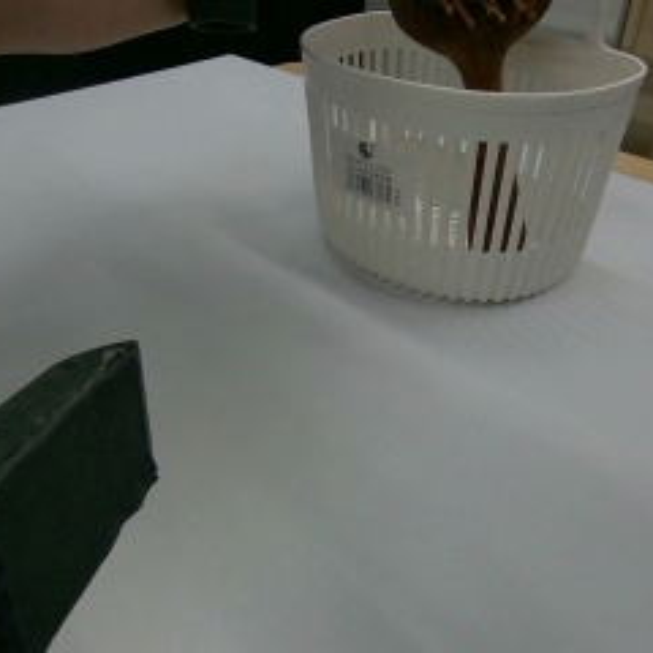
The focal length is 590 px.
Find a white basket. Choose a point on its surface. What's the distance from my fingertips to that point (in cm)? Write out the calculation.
Where the fingertips would meet: at (413, 360), depth: about 11.2 cm
White basket: at (472, 175), depth: about 24.1 cm
Ahead = object depth - fingertip depth = 24.1 - 11.2 = 12.9 cm
Right of the fingertips: about 3.4 cm
Down from the fingertips: about -6.8 cm
Distance = sqrt(ahead^2 + right^2 + down^2) = sqrt(12.9^2 + 3.4^2 + (-6.8)^2) = 15.0 cm
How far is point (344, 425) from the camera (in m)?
0.223
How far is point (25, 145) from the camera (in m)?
0.434
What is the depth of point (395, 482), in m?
0.203
